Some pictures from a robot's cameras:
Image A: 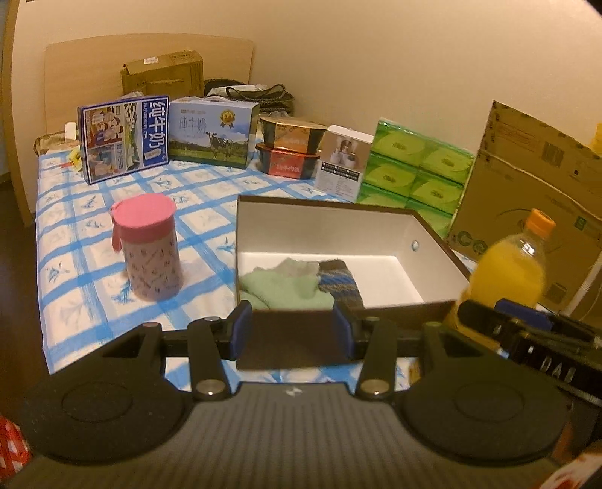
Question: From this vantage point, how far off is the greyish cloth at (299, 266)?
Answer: That's 445 millimetres.

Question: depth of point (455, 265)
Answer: Depth: 394 millimetres.

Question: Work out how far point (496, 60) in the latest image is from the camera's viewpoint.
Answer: It's 726 millimetres away.

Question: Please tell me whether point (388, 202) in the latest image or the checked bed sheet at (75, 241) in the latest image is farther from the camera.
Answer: Point (388, 202) in the latest image is deeper.

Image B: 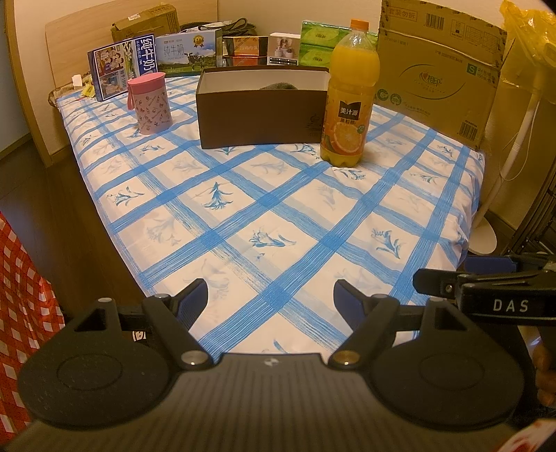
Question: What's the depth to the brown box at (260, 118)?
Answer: About 466 millimetres.

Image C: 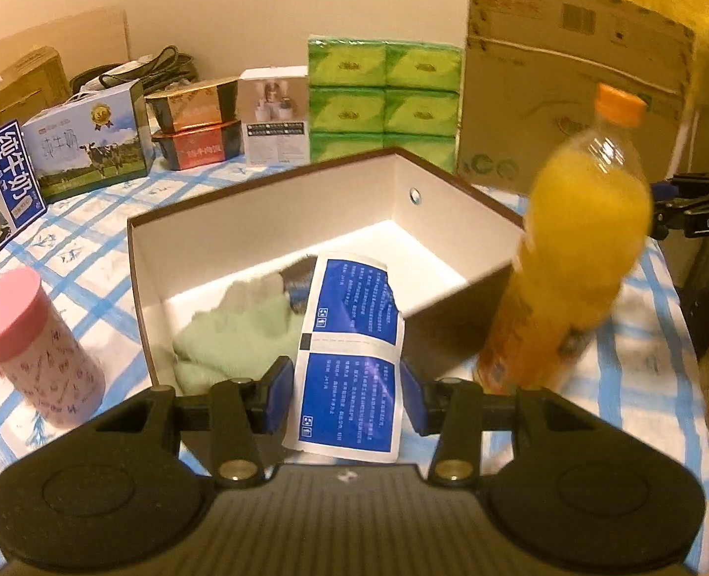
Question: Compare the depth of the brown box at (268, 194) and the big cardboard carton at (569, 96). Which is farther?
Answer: The big cardboard carton, by depth.

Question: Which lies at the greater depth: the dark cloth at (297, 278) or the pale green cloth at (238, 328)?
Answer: The dark cloth, it's more distant.

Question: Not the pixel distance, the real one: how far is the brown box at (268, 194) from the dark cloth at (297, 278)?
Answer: It comes to 99 millimetres.

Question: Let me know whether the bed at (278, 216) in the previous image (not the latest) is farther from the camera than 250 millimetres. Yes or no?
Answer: Yes.

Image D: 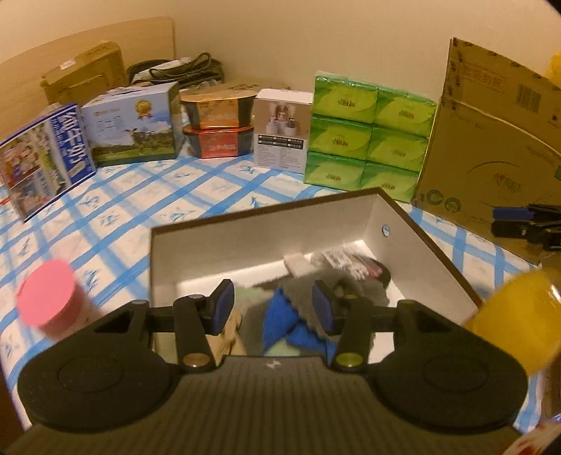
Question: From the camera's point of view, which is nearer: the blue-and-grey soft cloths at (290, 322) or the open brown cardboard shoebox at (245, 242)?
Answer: I'd say the blue-and-grey soft cloths.

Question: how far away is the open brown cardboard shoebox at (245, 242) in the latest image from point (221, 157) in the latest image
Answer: 393 millimetres or so.

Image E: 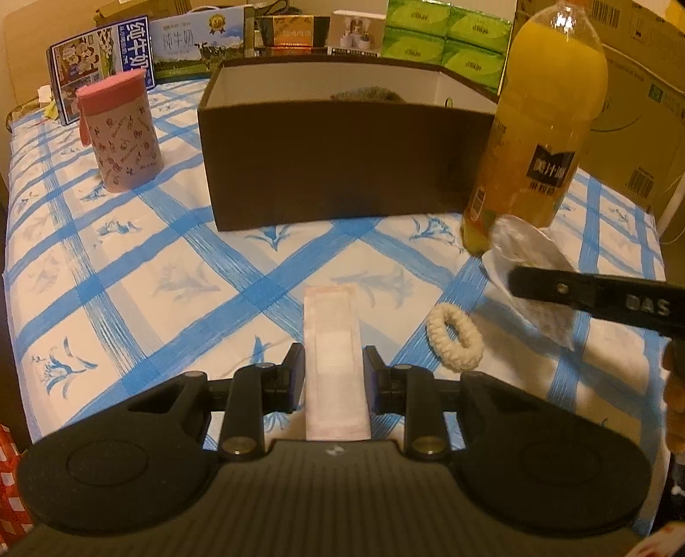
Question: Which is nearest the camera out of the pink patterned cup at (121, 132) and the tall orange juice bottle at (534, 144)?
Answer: The closer one is the tall orange juice bottle.

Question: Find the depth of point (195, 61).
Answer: It's roughly 657 millimetres from the lens.

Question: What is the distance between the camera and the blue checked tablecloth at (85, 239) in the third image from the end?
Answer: Estimated at 492 millimetres.

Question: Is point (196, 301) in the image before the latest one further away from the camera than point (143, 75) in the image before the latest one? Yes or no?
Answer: No.

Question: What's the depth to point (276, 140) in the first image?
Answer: The depth is 795 millimetres.

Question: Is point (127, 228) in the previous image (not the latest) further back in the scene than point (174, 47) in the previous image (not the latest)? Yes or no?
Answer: No.

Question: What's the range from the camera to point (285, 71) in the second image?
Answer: Approximately 617 millimetres.

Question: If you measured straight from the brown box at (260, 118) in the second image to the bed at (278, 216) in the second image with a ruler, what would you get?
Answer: I get 214 millimetres.

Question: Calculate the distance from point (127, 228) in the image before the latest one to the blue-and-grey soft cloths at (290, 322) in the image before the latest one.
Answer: ~370 millimetres

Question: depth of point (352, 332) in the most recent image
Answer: Maybe 160 millimetres.

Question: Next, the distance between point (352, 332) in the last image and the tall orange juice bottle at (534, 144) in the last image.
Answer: It comes to 194 millimetres.

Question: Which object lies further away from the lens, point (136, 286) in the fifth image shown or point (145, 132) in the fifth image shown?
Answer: Farther: point (145, 132) in the fifth image shown

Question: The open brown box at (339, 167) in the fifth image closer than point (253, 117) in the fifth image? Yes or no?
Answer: No.

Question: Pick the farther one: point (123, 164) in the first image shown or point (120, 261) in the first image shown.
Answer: It's point (123, 164) in the first image shown.

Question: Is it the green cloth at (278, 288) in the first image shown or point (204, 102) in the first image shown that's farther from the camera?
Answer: Point (204, 102) in the first image shown, it's more distant.

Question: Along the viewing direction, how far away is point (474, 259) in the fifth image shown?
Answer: Looks like 289 millimetres.

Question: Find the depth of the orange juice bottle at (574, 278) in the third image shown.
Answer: 197 millimetres.

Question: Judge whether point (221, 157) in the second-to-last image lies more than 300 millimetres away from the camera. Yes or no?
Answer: Yes.

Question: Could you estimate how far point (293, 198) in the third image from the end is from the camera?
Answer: Its depth is about 413 millimetres.

